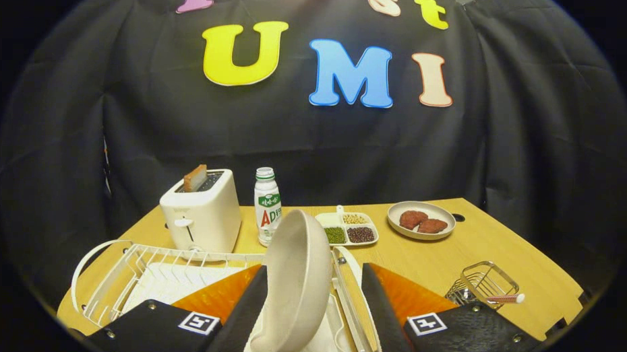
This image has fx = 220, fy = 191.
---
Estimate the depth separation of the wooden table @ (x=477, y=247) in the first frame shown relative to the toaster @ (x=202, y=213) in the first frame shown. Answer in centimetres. 5.3 cm
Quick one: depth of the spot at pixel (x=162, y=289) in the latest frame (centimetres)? 27.6 cm
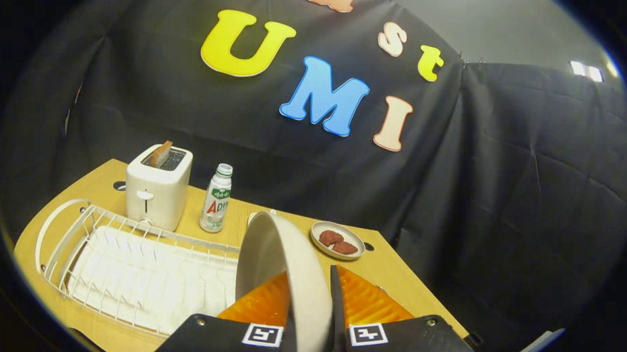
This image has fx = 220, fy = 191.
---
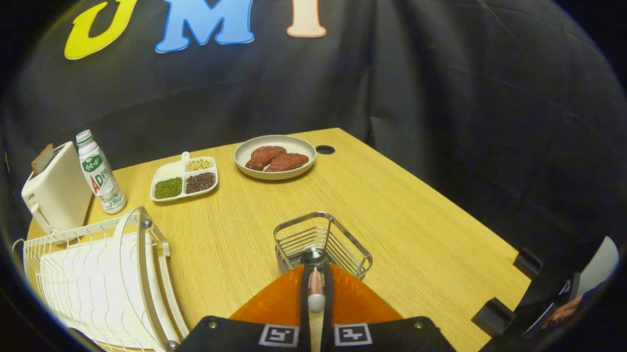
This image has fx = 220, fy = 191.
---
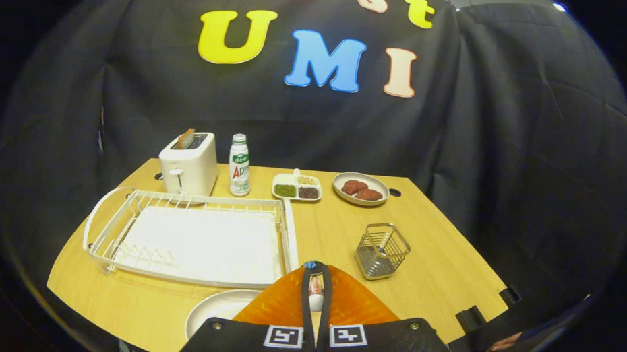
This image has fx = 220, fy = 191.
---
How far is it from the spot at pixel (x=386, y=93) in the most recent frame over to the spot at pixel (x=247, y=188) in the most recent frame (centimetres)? 79.4 cm
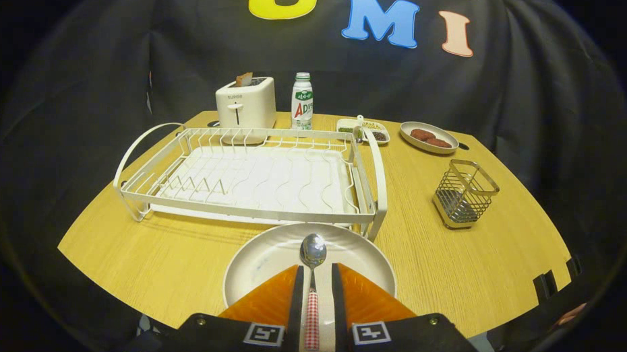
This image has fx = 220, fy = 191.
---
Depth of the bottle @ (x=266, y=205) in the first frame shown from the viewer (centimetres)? 40.9 cm
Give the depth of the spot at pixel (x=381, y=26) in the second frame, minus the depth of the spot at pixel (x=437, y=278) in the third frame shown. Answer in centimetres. 57.6 cm
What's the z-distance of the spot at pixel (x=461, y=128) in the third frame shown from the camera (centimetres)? 65.9 cm
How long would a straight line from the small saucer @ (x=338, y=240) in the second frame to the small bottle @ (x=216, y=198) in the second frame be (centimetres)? 40.7 cm
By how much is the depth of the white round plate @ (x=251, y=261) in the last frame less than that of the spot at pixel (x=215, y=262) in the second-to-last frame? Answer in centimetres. 13.0 cm
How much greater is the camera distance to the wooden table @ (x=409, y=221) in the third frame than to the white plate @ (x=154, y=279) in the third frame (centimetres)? 13.3 cm
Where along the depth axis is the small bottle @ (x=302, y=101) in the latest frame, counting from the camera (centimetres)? 52.2 cm
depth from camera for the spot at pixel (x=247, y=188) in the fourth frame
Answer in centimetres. 62.5 cm
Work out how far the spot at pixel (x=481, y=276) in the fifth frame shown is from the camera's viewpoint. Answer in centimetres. 21.7 cm
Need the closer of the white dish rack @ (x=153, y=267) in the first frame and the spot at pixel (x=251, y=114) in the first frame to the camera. The white dish rack @ (x=153, y=267) in the first frame
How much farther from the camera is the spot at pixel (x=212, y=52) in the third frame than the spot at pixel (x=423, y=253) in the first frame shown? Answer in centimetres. 13.8 cm
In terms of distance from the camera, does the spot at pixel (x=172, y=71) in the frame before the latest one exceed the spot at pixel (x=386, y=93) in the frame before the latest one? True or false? False
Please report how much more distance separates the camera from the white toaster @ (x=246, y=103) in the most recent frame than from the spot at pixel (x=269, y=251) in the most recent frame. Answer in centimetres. 20.7 cm
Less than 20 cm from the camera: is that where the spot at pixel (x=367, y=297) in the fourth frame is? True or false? True
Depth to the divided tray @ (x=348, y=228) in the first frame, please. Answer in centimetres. 53.1 cm
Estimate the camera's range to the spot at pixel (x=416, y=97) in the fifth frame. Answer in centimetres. 84.8 cm
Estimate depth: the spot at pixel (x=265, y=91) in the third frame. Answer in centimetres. 72.7 cm
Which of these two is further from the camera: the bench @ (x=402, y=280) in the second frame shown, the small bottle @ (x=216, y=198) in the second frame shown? The bench
